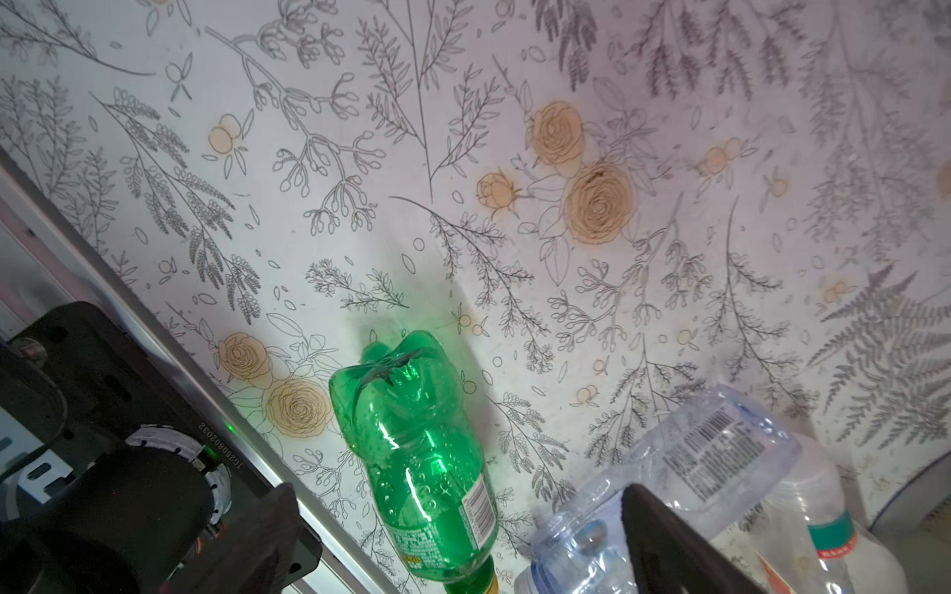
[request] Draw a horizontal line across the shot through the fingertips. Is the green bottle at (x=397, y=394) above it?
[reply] Yes.
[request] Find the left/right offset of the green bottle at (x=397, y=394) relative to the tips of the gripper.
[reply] It comes to 0.028 metres to the left.
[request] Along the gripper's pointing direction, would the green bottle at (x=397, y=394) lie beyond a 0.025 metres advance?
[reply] Yes
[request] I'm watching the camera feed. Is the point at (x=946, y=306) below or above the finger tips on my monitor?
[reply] The point at (x=946, y=306) appears above the finger tips in the photo.
